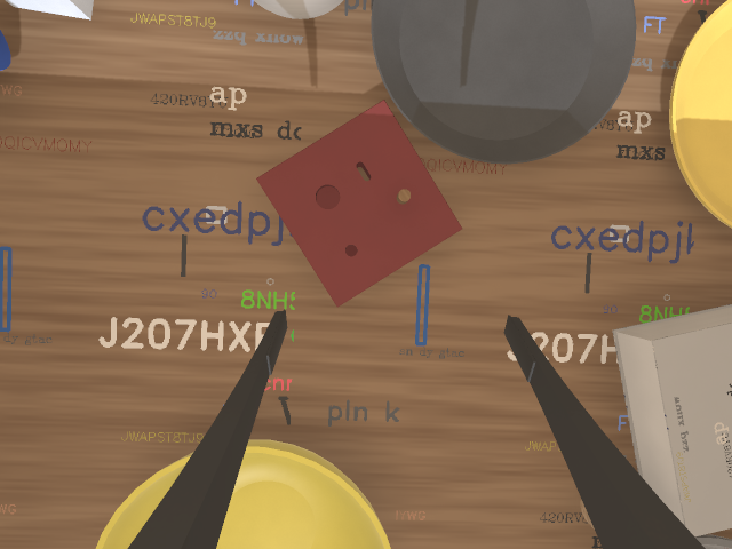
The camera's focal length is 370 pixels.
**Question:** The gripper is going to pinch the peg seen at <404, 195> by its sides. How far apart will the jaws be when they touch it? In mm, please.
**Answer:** 7 mm

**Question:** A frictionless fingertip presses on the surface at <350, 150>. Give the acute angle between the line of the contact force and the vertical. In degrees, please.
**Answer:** 0 degrees

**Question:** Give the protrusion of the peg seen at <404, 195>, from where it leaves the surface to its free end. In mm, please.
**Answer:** 9 mm

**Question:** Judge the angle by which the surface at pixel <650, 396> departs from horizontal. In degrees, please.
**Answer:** 90 degrees

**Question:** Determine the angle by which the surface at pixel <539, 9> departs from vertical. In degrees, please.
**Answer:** 90 degrees

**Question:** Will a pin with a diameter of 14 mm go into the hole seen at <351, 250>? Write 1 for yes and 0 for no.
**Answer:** 0

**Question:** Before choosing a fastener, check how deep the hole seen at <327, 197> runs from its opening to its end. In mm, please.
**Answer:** 5 mm

